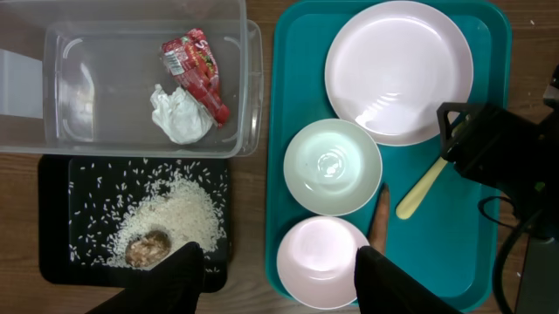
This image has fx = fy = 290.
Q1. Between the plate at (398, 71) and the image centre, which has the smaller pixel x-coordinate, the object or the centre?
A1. the centre

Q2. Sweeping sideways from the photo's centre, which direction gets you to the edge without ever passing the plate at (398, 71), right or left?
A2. left

